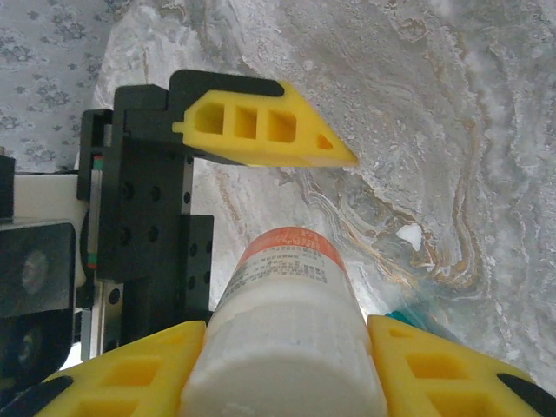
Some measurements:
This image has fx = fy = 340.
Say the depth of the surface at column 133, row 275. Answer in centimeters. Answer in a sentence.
From the viewpoint of this photo, the surface at column 133, row 275 is 12.8 cm away.
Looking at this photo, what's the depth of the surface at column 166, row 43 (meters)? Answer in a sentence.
Seen from the camera, the surface at column 166, row 43 lies at a depth of 0.435 m.
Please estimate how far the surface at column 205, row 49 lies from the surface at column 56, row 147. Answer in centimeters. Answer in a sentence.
Between the surface at column 205, row 49 and the surface at column 56, row 147, the distance is 39.8 cm.
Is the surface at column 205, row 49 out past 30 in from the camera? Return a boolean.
false
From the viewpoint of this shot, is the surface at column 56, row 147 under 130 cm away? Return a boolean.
true
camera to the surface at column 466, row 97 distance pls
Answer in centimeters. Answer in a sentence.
Relative to the camera, the surface at column 466, row 97 sits at a depth of 24.2 cm.
